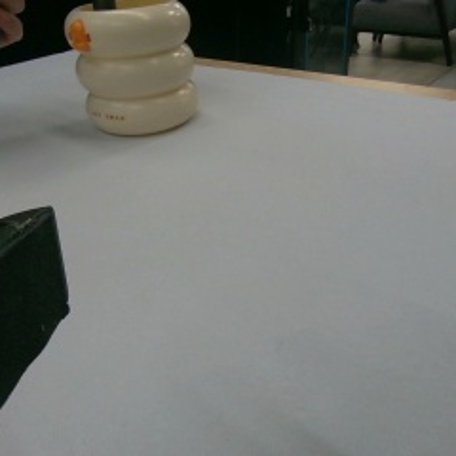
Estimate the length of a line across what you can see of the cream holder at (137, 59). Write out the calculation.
Actual size ≈ 9.7 cm
Edge pixels: (77, 73), (193, 61)
Apparent size = √((193 - 77)² + (73 - 61)²) = 117 px
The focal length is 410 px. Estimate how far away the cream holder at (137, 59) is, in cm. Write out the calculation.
Depth = focal length · actual size / apparent size = 410 · 9.7 / 117 = 34.0 cm
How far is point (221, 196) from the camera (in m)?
0.273
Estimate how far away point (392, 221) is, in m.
0.237
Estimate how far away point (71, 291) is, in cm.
20.5
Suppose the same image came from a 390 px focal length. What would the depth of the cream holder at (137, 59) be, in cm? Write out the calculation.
Depth = focal length · actual size / apparent size = 390 · 9.7 / 117 = 32.3 cm
